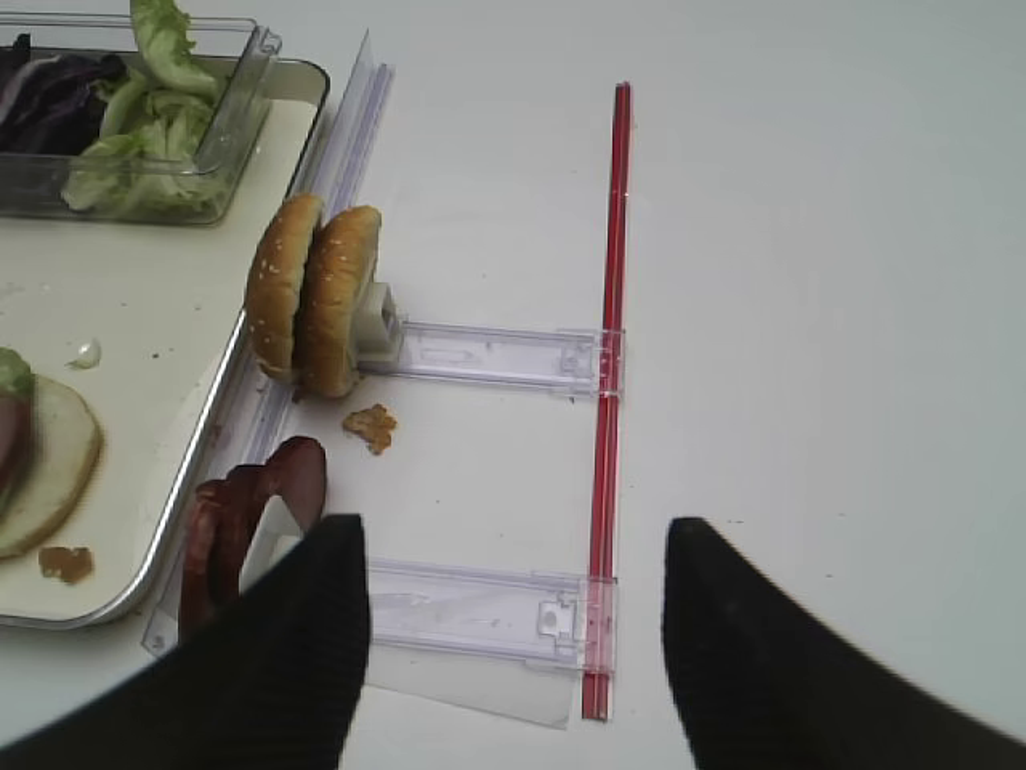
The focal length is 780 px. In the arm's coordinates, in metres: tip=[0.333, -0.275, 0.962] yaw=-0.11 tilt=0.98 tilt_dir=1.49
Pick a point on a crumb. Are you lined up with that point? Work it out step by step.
Crumb: at (372, 427)
Going straight down, the gripper lands: below the picture
Error right in the picture ≈ -0.078 m
Error up in the picture ≈ 0.147 m
Picture right, in the arm's axes = (cos(yaw), sin(yaw)) = (cos(-0.11), sin(-0.11)) = (0.994, -0.110)
Picture up, in the arm's axes = (-sin(yaw), cos(yaw)) = (0.110, 0.994)
Move = error right × picture right + error up × picture up = -0.078 × (0.994, -0.110) + 0.147 × (0.110, 0.994) = (-0.061, 0.155) m
Target = tip + move = (0.333, -0.275) + (-0.061, 0.155) = (0.272, -0.120) m
Length of the move = √((-0.061)² + 0.155²) = 0.167 m
Lined up (within 0.02 m)? 0.167 ≥ 0.02, so no
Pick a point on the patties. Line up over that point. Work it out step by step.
Patties: at (242, 514)
Going straight down, the gripper lands: below the picture
Error right in the picture ≈ -0.108 m
Error up in the picture ≈ 0.080 m
Picture right, in the arm's axes = (cos(yaw), sin(yaw)) = (cos(-0.11), sin(-0.11)) = (0.994, -0.110)
Picture up, in the arm's axes = (-sin(yaw), cos(yaw)) = (0.110, 0.994)
Move = error right × picture right + error up × picture up = -0.108 × (0.994, -0.110) + 0.080 × (0.110, 0.994) = (-0.099, 0.091) m
Target = tip + move = (0.333, -0.275) + (-0.099, 0.091) = (0.234, -0.184) m
Length of the move = √((-0.099)² + 0.091²) = 0.134 m
Lined up before the move (within 0.02 m)? 0.134 ≥ 0.02, so no
